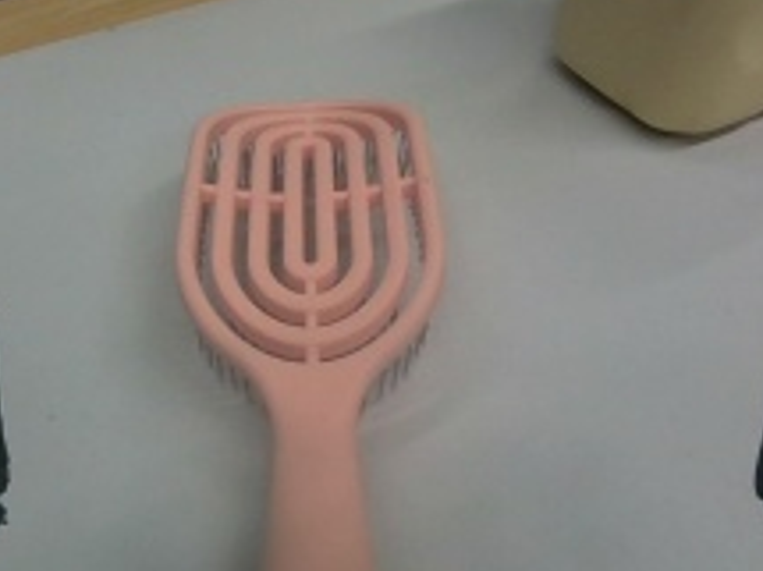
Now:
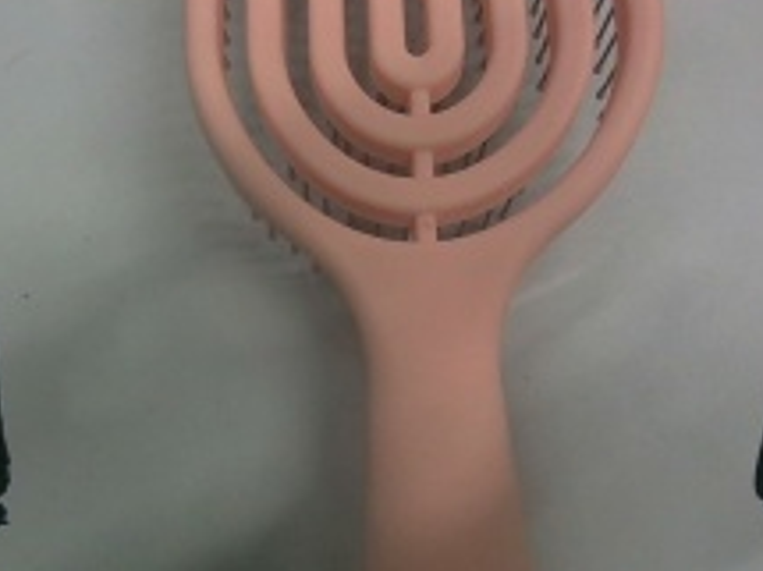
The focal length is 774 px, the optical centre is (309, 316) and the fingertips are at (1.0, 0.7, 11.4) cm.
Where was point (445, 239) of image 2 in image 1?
[323, 361]
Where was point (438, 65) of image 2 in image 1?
[321, 268]
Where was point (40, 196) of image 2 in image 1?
[68, 359]
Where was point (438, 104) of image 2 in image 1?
[321, 289]
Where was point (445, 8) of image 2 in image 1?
[326, 240]
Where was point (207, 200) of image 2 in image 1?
[180, 362]
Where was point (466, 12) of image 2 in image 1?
[342, 248]
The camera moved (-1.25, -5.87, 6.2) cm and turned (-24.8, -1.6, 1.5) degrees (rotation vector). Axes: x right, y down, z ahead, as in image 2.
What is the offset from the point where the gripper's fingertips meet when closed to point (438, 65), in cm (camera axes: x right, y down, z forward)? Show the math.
Same point in image 1: (321, 268)
Lens distortion: small
Without the rotation = (321, 268) rotated by (24.8, 1.6, -1.5) degrees = (340, -102)
Parallax in y = -102 − 65 = -167 px
Pixels from centre = -102 − 316 = -418 px
Depth = (focal length × move down − pixels from centre × move ahead) ÷ parallax = (774 × (-5.87) − (-418) × 6.2) ÷ (-167) = (-4543.38 − (-2591.6)) ÷ (-167) = -1951.78 ÷ (-167) = 11.7 cm
Right of the camera = (x − centre x) × depth ÷ focal length = (438 − 309) × 11.7 ÷ 774 = 1.9 cm
Down from the camera = (y − centre y) × depth ÷ focal length = (65 − 316) × 11.7 ÷ 774 = -3.8 cm
Offset = (right, down, depth) − fingertips = (1.9, -3.8, 11.7) − (1.0, 0.7, 11.4) = (0.9, -4.5, 0.3) cm
If I closed now, would that point be between the fingertips? no
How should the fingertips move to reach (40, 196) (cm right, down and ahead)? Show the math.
Same point in image 1: (68, 359)
Lens distortion: small
Without the rotation = (68, 359) rotated by (24.8, 1.6, -1.5) degrees = (72, 17)
Parallax in y = 17 − 196 = -179 px
Pixels from centre = 17 − 316 = -299 px
Depth = (focal length × move down − pixels from centre × move ahead) ÷ parallax = (774 × (-5.87) − (-299) × 6.2) ÷ (-179) = (-4543.38 − (-1853.8)) ÷ (-179) = -2689.58 ÷ (-179) = 15.0 cm
Right of the camera = (x − centre x) × depth ÷ focal length = (40 − 309) × 15.0 ÷ 774 = -5.2 cm
Down from the camera = (y − centre y) × depth ÷ focal length = (196 − 316) × 15.0 ÷ 774 = -2.3 cm
Offset = (right, down, depth) − fingertips = (-5.2, -2.3, 15.0) − (1.0, 0.7, 11.4) = (-6.2, -3.0, 3.6) cm
If I closed now, would that point be between the fingertips? no
